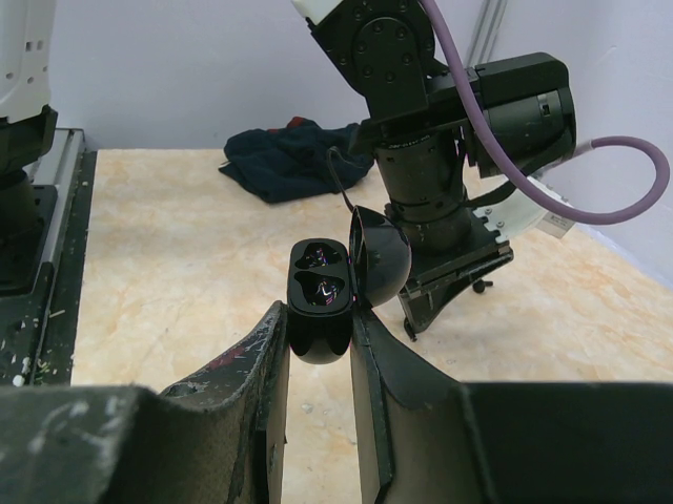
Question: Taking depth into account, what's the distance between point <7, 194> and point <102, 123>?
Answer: approximately 34.1 cm

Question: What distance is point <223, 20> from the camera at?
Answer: approximately 63.9 cm

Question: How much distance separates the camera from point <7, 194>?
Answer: approximately 38.0 cm

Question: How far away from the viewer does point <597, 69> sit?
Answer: approximately 63.4 cm

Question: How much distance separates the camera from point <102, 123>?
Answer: approximately 67.1 cm

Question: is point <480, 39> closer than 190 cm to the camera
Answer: yes

